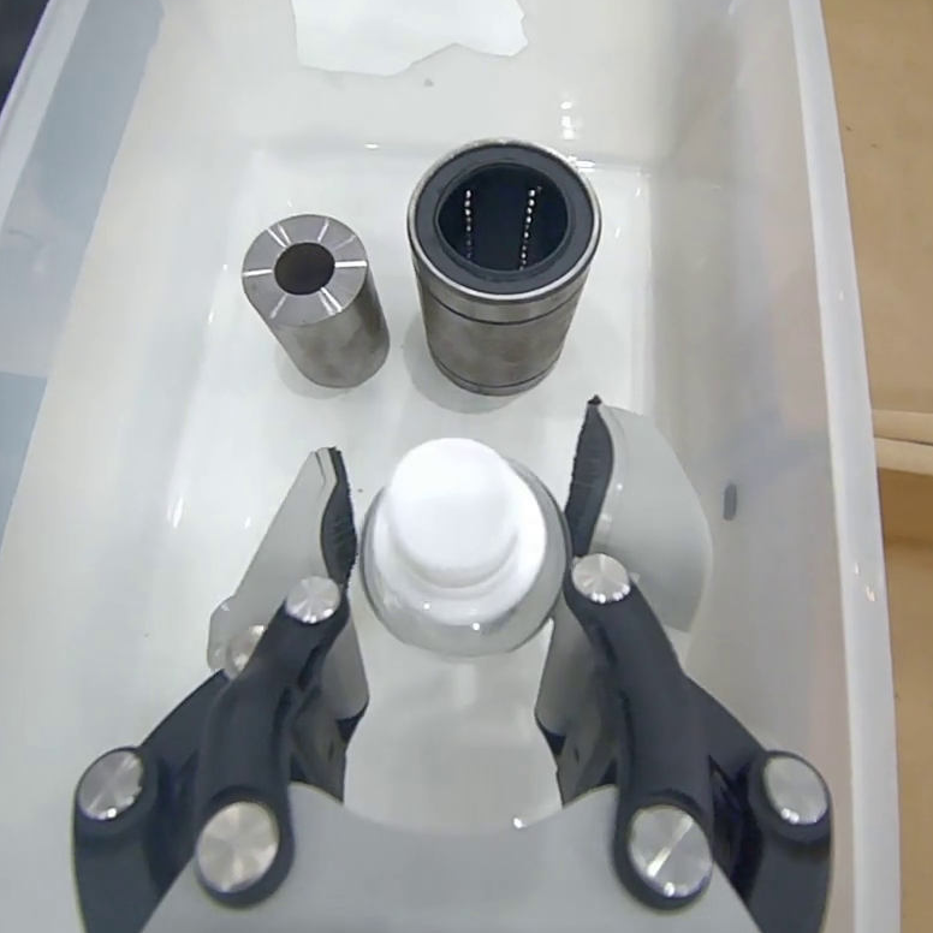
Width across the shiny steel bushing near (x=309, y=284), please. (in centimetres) 3.4 centimeters.
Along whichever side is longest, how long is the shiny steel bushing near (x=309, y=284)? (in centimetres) 5.8 centimeters.
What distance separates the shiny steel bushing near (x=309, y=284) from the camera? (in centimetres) 18.2 centimeters.
